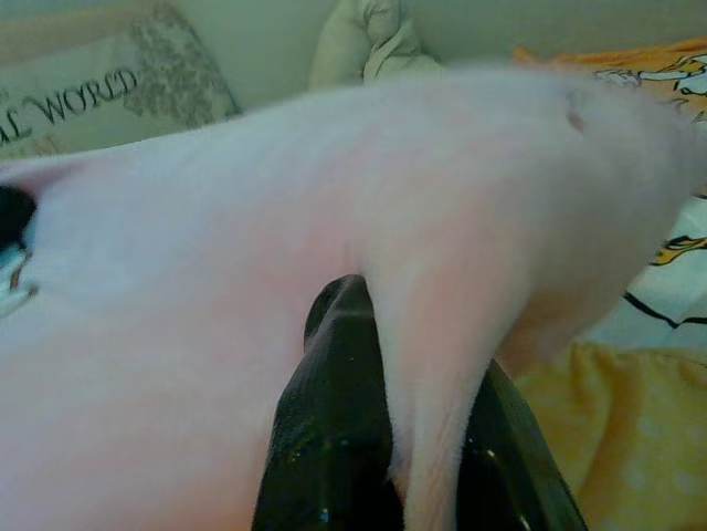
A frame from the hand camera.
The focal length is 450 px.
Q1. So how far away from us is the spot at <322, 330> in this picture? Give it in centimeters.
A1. 7 centimeters

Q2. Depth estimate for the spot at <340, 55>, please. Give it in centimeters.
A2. 96 centimeters

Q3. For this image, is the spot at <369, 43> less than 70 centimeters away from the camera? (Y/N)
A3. N

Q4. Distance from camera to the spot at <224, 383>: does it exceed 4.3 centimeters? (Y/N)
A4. Y

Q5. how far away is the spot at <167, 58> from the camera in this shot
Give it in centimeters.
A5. 121 centimeters

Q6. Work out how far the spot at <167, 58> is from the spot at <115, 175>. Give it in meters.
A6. 1.23 meters

